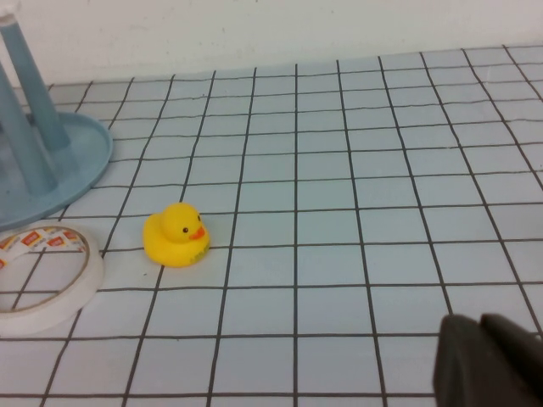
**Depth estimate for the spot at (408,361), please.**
About 11 in.

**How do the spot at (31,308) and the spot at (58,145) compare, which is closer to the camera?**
The nearer one is the spot at (31,308).

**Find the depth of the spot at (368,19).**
21 in.

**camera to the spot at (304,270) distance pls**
Its depth is about 13 in.

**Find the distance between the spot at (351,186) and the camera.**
16 in, roughly.

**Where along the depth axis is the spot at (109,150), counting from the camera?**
Its depth is about 17 in.

